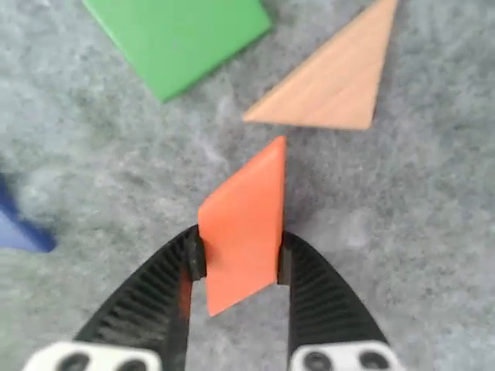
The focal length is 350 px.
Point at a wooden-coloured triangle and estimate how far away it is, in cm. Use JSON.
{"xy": [333, 83], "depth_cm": 10.1}
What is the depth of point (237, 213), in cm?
11.1
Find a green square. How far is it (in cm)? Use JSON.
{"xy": [179, 35], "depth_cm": 9.6}
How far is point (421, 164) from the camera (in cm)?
11.7
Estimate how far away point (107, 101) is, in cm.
11.3
